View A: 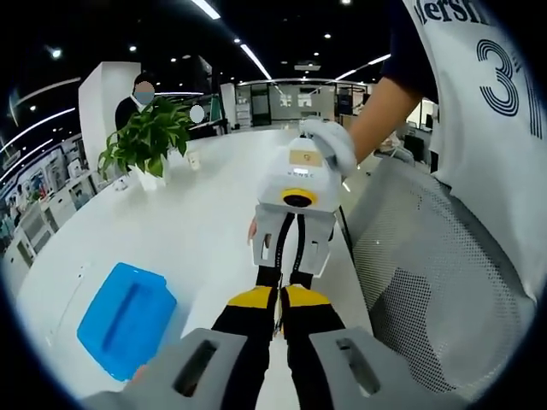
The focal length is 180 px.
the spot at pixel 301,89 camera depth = 5.198 m.
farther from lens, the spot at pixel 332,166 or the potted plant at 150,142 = The potted plant at 150,142.
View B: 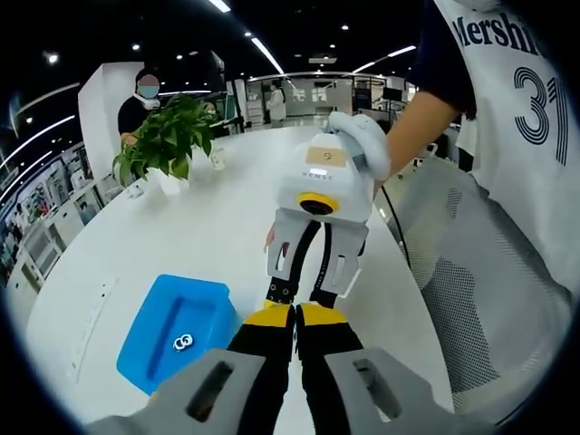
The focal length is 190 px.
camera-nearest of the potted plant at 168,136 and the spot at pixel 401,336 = The spot at pixel 401,336.
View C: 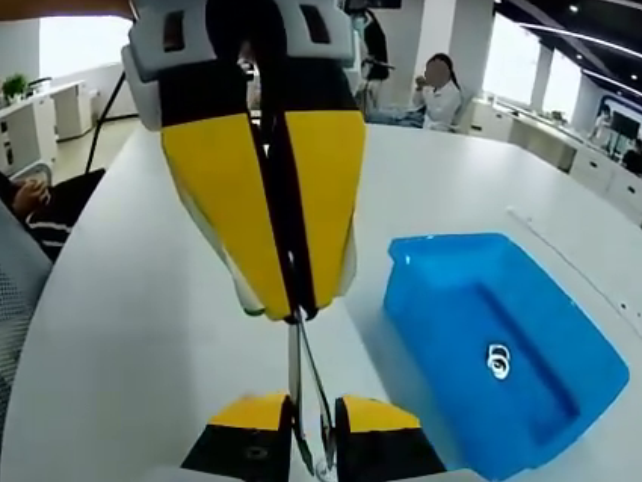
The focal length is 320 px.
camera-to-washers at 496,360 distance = 0.187 m.
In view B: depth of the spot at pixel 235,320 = 0.220 m.
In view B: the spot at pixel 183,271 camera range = 0.294 m.
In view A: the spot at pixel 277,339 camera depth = 0.169 m.
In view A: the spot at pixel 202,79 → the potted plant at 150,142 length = 1.387 m.
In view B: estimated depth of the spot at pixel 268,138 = 1.181 m.
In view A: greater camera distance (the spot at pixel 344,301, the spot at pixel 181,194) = The spot at pixel 181,194.
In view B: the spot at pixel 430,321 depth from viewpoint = 0.179 m.
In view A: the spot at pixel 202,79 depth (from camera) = 1.296 m.
